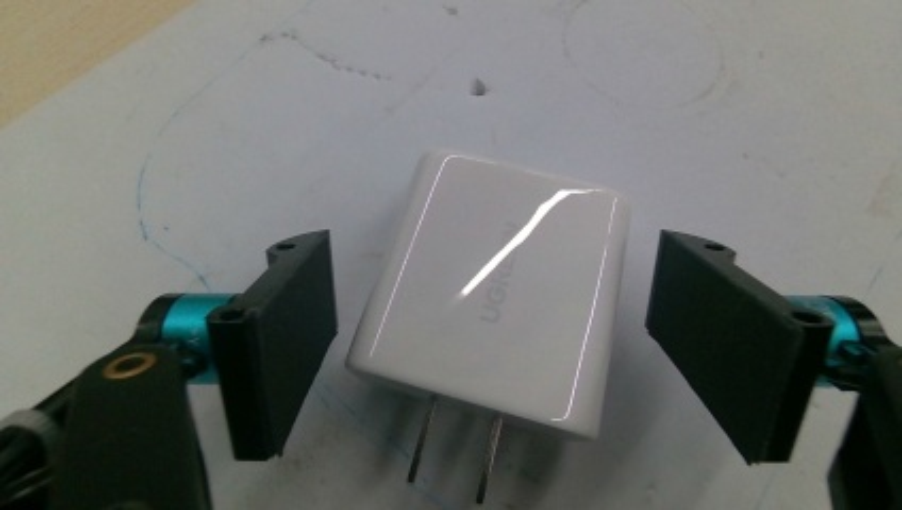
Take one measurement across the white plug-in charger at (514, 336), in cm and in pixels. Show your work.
Real size ≈ 4.5 cm
Opposite edges: (368, 303), (606, 358)
Apparent size = √((606 − 368)² + (358 − 303)²) = 244 px
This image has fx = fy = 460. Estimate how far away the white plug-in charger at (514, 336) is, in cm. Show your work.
Distance = focal length × real size / apparent size = 460 × 4.5 / 244 = 8.5 cm
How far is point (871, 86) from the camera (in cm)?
14.0
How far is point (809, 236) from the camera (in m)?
0.121
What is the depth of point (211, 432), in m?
0.096
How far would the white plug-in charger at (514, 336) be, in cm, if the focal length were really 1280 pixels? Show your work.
Distance = focal length × real size / apparent size = 1280 × 4.5 / 244 = 23.6 cm
